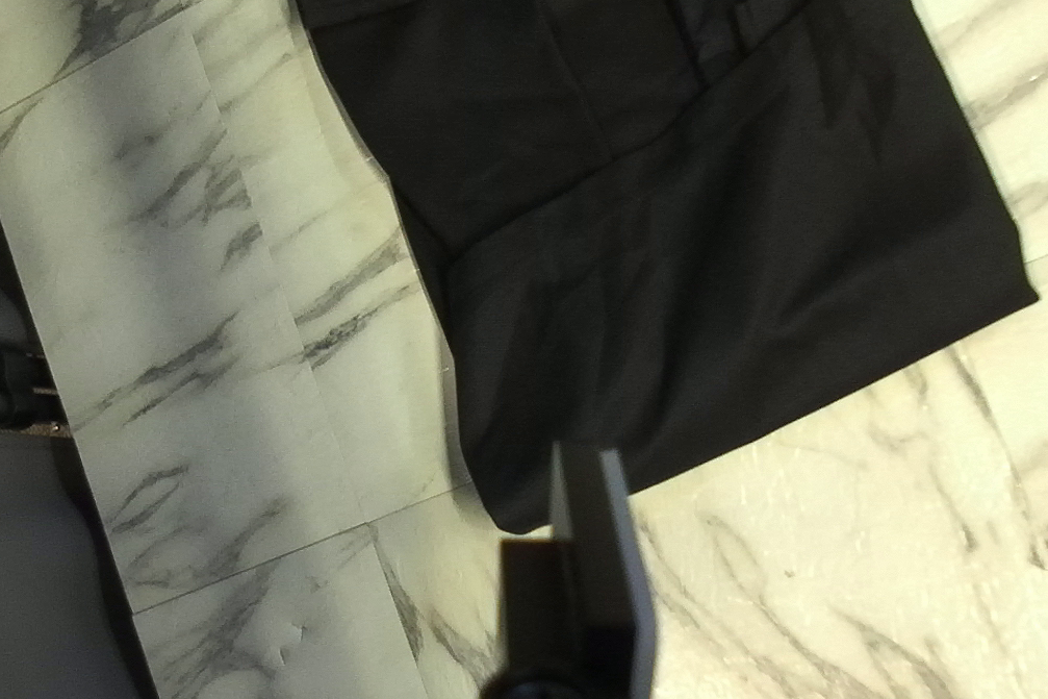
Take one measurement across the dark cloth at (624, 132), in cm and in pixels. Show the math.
Physical size ≈ 25.9 cm
Opposite edges: (402, 216), (917, 22)
Apparent size = √((917 - 402)² + (216 - 22)²) = 550 px
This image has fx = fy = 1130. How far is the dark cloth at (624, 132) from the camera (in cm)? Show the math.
Depth = focal length × physical size / apparent size = 1130 × 25.9 / 550 = 53.2 cm
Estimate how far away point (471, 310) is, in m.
0.563
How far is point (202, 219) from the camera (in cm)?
63.4
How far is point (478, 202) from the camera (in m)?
0.574
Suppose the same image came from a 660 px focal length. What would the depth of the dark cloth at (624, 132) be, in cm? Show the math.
Depth = focal length × physical size / apparent size = 660 × 25.9 / 550 = 31.1 cm
